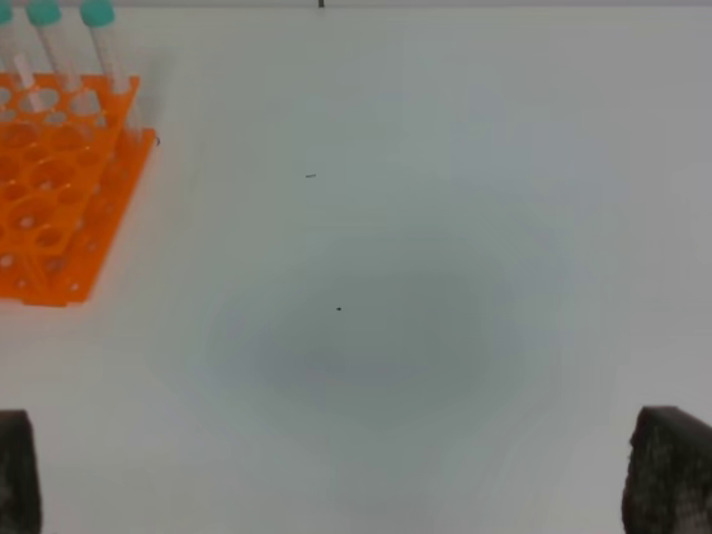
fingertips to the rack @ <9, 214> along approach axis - 341 millimetres.
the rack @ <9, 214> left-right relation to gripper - Left.
